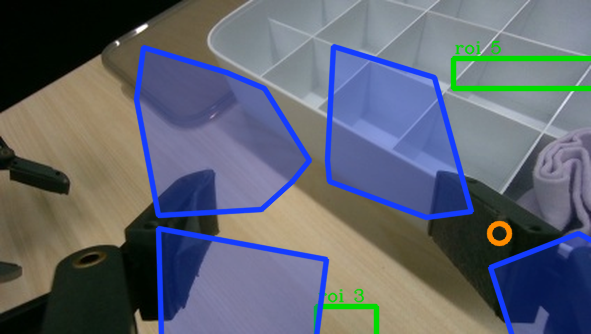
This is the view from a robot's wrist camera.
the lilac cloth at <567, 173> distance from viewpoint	17 centimeters
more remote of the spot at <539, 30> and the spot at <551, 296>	the spot at <539, 30>
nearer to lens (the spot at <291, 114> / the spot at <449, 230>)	the spot at <449, 230>
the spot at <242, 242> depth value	23 centimeters
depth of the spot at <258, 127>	29 centimeters
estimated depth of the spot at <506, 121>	19 centimeters
